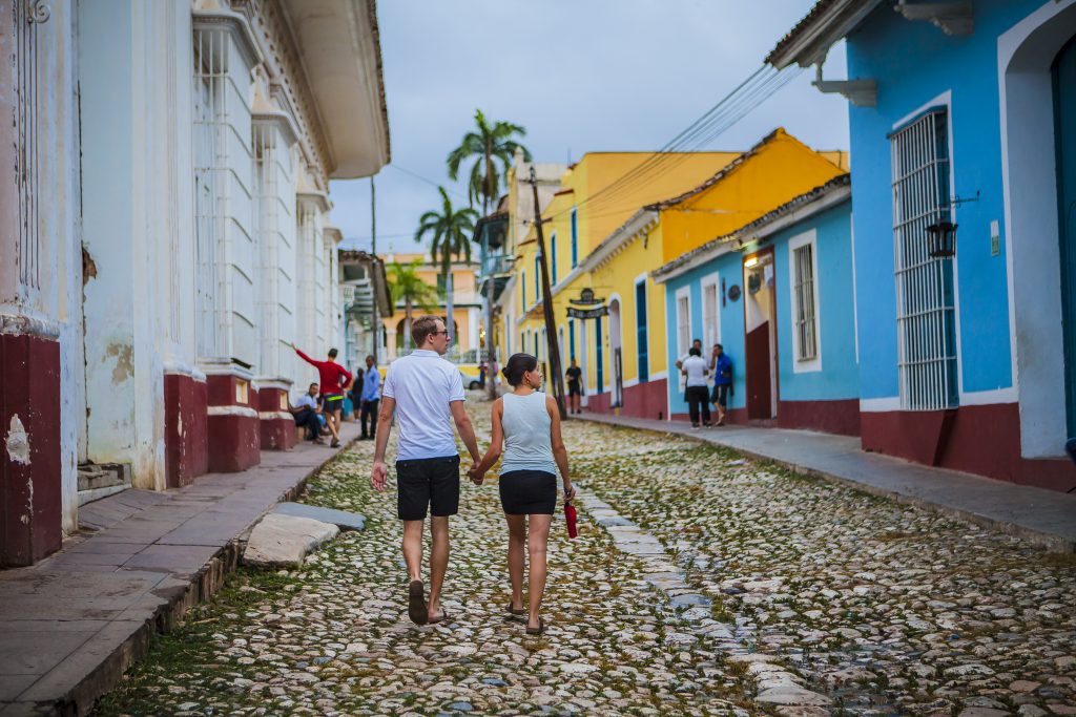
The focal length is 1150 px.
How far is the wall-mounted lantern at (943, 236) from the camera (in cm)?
1029.7
